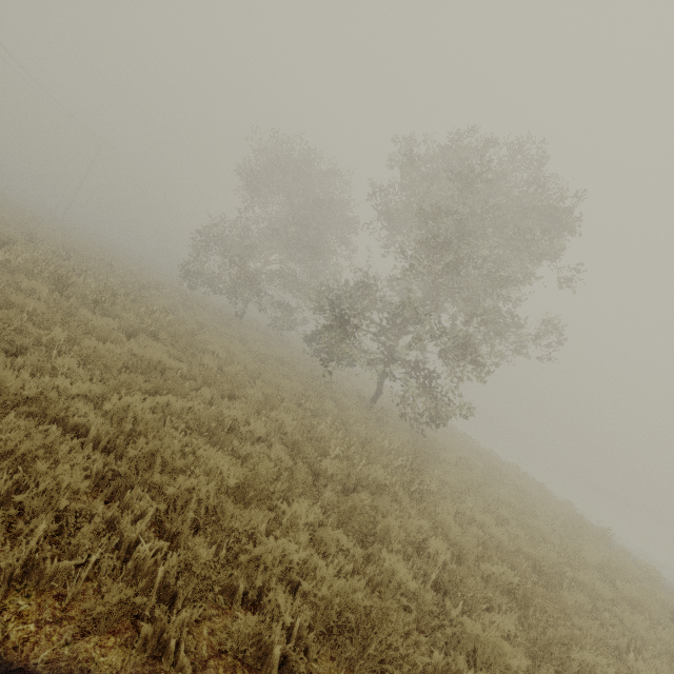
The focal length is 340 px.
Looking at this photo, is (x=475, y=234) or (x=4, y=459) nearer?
(x=4, y=459)

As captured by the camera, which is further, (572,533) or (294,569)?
(572,533)

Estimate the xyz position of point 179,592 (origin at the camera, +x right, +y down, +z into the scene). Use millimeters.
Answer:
(-1361, 2207, 2912)

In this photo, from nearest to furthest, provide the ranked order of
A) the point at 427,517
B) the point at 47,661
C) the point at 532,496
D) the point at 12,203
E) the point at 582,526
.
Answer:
the point at 47,661
the point at 427,517
the point at 582,526
the point at 532,496
the point at 12,203

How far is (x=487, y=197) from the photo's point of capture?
14188 millimetres

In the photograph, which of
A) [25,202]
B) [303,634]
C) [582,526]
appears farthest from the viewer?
[25,202]

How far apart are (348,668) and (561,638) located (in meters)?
3.12

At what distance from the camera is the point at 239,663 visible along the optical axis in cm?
285

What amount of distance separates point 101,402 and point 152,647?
3889 mm

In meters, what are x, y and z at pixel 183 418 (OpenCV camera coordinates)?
(-2.78, 1.48, 6.12)

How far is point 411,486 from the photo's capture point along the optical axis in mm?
7801

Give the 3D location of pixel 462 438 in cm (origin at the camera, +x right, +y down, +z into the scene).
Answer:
(846, 683, 2266)

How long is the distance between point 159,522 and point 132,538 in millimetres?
670

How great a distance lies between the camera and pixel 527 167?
49.1ft

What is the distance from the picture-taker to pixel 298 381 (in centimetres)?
1341

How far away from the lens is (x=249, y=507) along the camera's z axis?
465 centimetres

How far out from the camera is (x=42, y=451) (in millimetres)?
3297

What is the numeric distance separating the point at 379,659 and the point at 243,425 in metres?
4.80

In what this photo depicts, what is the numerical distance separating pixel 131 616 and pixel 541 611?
576cm

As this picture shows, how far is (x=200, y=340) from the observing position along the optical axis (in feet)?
43.5

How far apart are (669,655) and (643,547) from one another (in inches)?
825

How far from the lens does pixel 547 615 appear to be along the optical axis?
5078 millimetres

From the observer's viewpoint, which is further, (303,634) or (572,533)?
(572,533)
